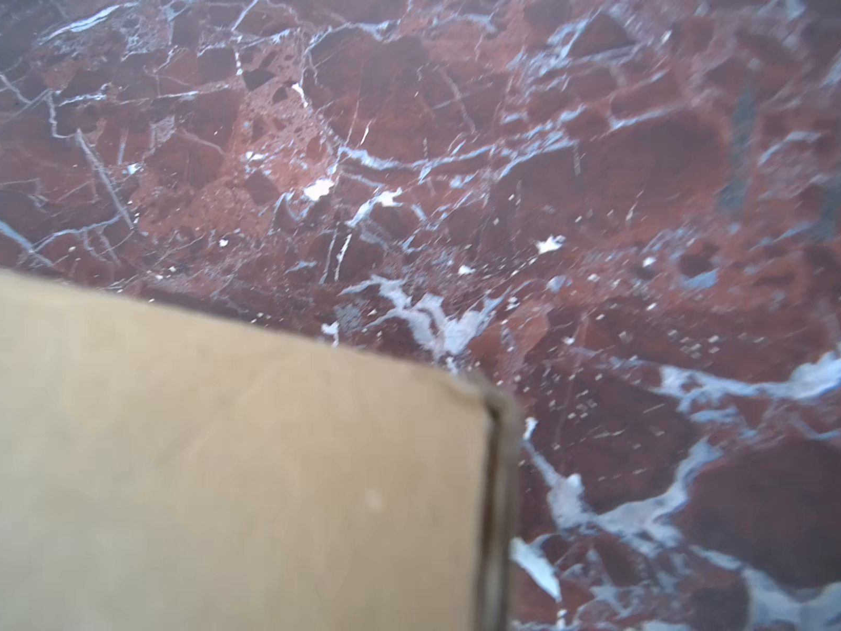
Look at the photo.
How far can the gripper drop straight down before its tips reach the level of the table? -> I'd estimate 10.2 centimeters.
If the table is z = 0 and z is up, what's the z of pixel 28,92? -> Its height is 0.0 centimeters.
